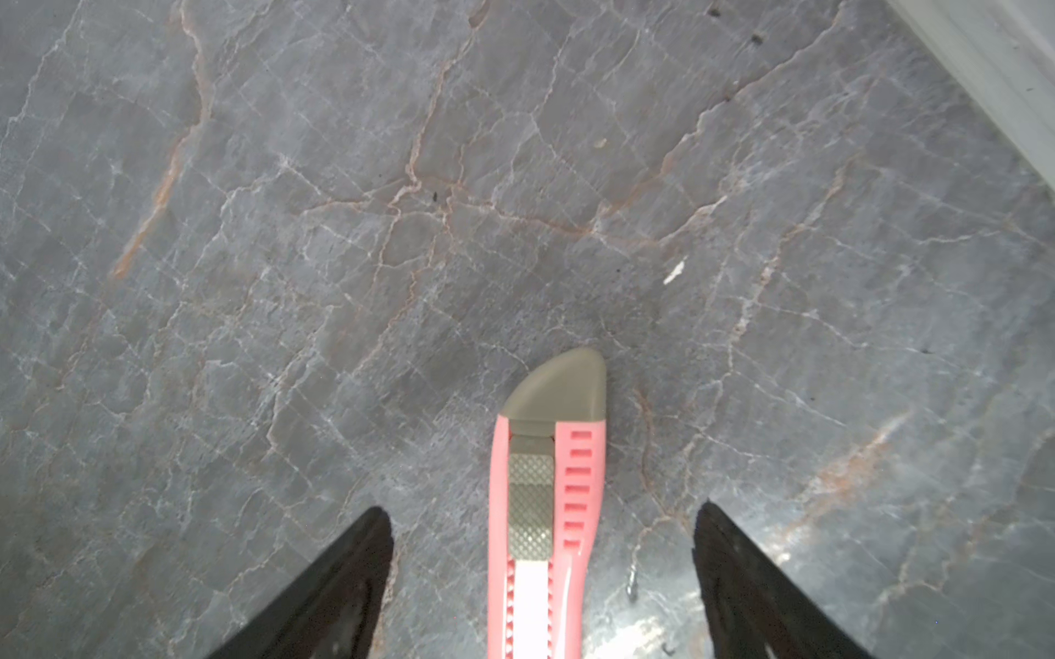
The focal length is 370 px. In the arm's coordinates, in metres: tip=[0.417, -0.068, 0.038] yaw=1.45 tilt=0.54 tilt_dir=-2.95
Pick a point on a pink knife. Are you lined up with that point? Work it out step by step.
Pink knife: at (548, 467)
Going straight down, the gripper lands at: (544, 509)
Gap right in the picture ≈ 0.001 m
Gap up in the picture ≈ 0.011 m
Picture right, in the arm's axes = (cos(yaw), sin(yaw)) = (cos(1.45), sin(1.45)) = (0.121, 0.993)
Picture up, in the arm's axes = (-sin(yaw), cos(yaw)) = (-0.993, 0.121)
Move = gap right × picture right + gap up × picture up = 0.001 × (0.121, 0.993) + 0.011 × (-0.993, 0.121) = (-0.011, 0.002) m
New position = tip + move = (0.417, -0.068) + (-0.011, 0.002) = (0.406, -0.066) m
Distance to move = √((-0.011)² + 0.002²) = 0.011 m
Lined up (within 0.02 m)? 0.011 < 0.02, so yes
